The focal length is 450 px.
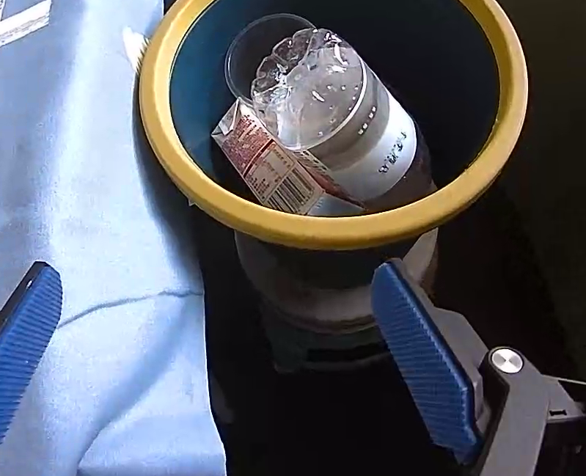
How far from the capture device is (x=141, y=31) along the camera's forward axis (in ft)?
0.872

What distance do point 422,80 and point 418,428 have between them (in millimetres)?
620

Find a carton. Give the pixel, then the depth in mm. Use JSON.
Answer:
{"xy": [266, 168], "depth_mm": 286}

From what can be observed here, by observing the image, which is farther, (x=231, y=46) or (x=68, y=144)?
(x=231, y=46)

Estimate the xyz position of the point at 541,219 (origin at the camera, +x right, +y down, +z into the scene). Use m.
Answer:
(0.406, -0.011, 0.659)

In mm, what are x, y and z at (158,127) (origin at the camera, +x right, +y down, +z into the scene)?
(-72, -59, 232)

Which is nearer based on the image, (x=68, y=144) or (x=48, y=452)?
(x=48, y=452)

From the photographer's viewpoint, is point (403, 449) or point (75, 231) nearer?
point (75, 231)

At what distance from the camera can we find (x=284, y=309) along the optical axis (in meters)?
0.459

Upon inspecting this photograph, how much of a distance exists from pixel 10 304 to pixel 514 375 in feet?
0.343

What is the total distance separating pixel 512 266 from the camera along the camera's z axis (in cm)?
75.5

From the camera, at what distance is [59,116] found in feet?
0.628

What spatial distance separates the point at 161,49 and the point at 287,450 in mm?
700

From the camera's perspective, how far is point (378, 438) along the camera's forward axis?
73.1 centimetres

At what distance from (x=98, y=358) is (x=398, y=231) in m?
0.138

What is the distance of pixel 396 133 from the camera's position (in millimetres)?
254

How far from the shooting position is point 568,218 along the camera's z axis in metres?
0.574

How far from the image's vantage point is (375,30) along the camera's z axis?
0.319m

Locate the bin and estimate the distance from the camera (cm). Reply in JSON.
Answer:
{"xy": [331, 225], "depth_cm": 20.6}

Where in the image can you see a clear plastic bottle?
[331, 116]

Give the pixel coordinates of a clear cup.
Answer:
[252,42]
